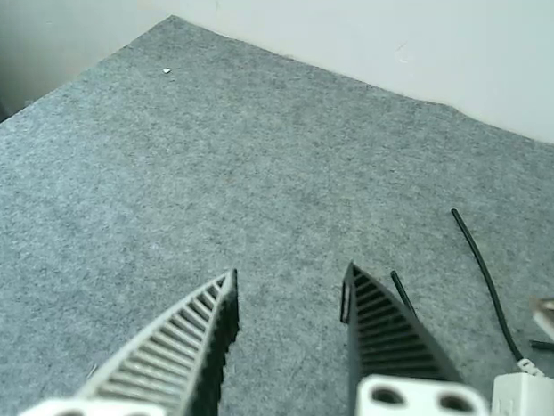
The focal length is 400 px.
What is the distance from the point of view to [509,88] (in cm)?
39.4

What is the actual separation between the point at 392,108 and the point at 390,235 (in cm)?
17.1

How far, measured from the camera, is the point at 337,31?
44.6 cm

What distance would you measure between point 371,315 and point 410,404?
0.034 meters

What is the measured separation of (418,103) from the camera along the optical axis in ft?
1.441

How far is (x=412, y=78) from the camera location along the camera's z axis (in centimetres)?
43.7

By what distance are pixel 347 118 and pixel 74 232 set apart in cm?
28.1

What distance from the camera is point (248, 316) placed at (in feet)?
0.925

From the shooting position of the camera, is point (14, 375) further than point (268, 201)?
No

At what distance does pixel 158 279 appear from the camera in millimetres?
299

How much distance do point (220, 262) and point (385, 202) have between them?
0.151m

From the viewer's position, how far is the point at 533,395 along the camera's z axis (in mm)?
227

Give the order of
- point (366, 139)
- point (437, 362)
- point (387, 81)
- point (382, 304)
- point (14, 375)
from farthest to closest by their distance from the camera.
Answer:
point (387, 81)
point (366, 139)
point (14, 375)
point (382, 304)
point (437, 362)

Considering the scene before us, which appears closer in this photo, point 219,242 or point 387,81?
point 219,242

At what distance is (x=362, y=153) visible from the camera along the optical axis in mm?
388

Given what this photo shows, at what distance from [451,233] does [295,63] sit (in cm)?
27.6

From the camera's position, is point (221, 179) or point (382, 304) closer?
point (382, 304)

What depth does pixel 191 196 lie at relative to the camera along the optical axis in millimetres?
350

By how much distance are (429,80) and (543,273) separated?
22.5 cm

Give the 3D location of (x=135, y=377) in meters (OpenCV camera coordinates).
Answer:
(-0.029, 0.035, 0.083)

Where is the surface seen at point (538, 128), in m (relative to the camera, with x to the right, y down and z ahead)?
(0.262, -0.080, 0.404)

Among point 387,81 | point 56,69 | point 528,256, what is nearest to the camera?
point 528,256

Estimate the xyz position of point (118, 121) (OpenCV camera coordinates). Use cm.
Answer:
(-16.2, -8.8, 41.1)
